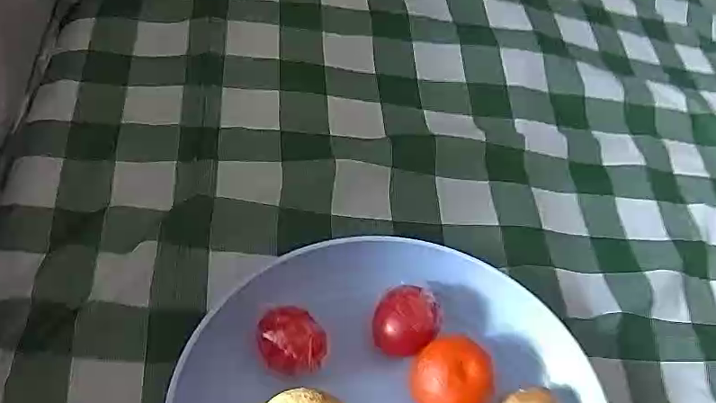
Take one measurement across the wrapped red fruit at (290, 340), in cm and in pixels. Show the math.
Real span ≈ 3.0 cm
Endpoints: (255, 340), (327, 340)
Apparent span = 327 - 255 = 72 px
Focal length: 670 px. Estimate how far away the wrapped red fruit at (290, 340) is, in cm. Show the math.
Distance = focal length * real span / apparent span = 670 * 3.0 / 72 = 27.9 cm
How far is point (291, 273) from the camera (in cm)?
29.2
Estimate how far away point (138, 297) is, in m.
0.294
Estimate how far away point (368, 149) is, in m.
0.366
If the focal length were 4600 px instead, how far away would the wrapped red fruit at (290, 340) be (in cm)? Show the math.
Distance = focal length * real span / apparent span = 4600 * 3.0 / 72 = 191.7 cm
